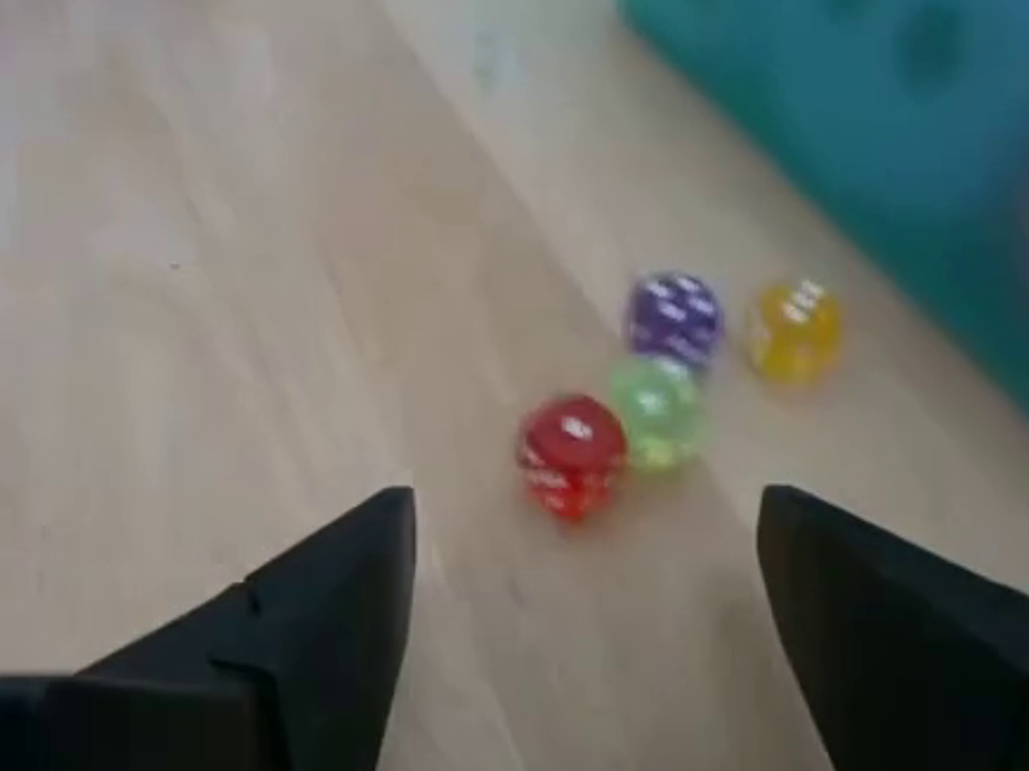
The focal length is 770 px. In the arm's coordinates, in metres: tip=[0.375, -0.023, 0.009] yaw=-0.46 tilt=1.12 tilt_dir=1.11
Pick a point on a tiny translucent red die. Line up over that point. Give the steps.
Tiny translucent red die: pixel (572, 444)
Going straight down, the gripper lands at: (583, 570)
Gap right in the picture ≈ -0.001 m
Gap up in the picture ≈ 0.014 m
Picture right, in the arm's axes = (cos(yaw), sin(yaw)) = (cos(-0.46), sin(-0.46)) = (0.896, -0.444)
Picture up, in the arm's axes = (-sin(yaw), cos(yaw)) = (0.444, 0.896)
Move = gap right × picture right + gap up × picture up = -0.001 × (0.896, -0.444) + 0.014 × (0.444, 0.896) = (0.005, 0.013) m
Goal = tip + move = (0.375, -0.023) + (0.005, 0.013) = (0.380, -0.010) m
Distance to move = √(0.005² + 0.013²) = 0.014 m
Lined up already (within 0.02 m)? 0.014 < 0.02, so yes
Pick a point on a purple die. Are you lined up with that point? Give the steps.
Purple die: pixel (673, 326)
Going straight down, the gripper lands at: (583, 570)
Gap right in the picture ≈ 0.018 m
Gap up in the picture ≈ 0.042 m
Picture right, in the arm's axes = (cos(yaw), sin(yaw)) = (cos(-0.46), sin(-0.46)) = (0.896, -0.444)
Picture up, in the arm's axes = (-sin(yaw), cos(yaw)) = (0.444, 0.896)
Move = gap right × picture right + gap up × picture up = 0.018 × (0.896, -0.444) + 0.042 × (0.444, 0.896) = (0.035, 0.030) m
Goal = tip + move = (0.375, -0.023) + (0.035, 0.030) = (0.410, 0.007) m
Distance to move = √(0.035² + 0.030²) = 0.046 m
Lined up (within 0.02 m)? 0.046 ≥ 0.02, so no
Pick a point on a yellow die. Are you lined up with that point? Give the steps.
Yellow die: pixel (794, 312)
Going straight down, the gripper lands at: (583, 570)
Gap right in the picture ≈ 0.041 m
Gap up in the picture ≈ 0.046 m
Picture right, in the arm's axes = (cos(yaw), sin(yaw)) = (cos(-0.46), sin(-0.46)) = (0.896, -0.444)
Picture up, in the arm's axes = (-sin(yaw), cos(yaw)) = (0.444, 0.896)
Move = gap right × picture right + gap up × picture up = 0.041 × (0.896, -0.444) + 0.046 × (0.444, 0.896) = (0.057, 0.023) m
Goal = tip + move = (0.375, -0.023) + (0.057, 0.023) = (0.432, 0.000) m
Distance to move = √(0.057² + 0.023²) = 0.061 m
Lined up (within 0.02 m)? 0.061 ≥ 0.02, so no
